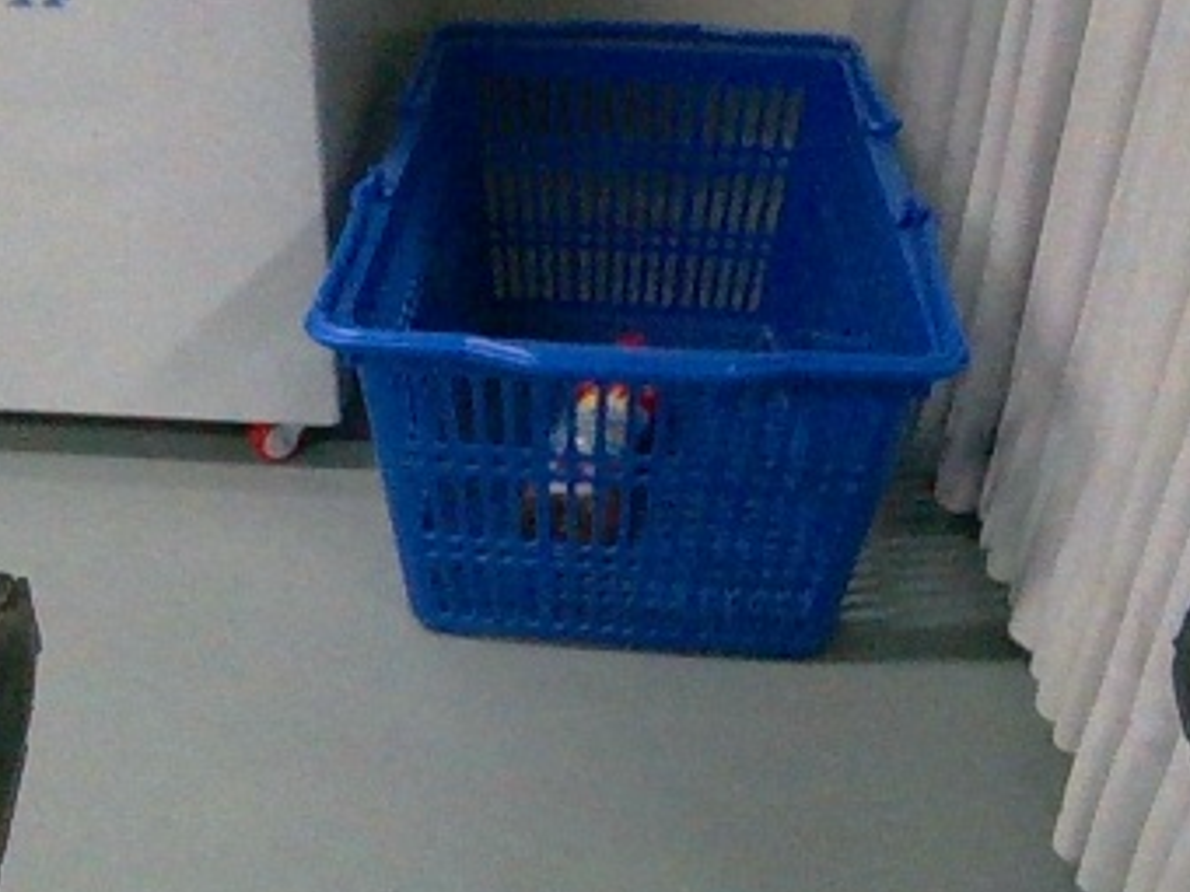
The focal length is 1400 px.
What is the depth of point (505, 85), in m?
1.051
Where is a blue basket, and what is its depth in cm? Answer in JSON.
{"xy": [638, 302], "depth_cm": 113.5}
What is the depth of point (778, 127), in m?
1.050
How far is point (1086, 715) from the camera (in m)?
0.755
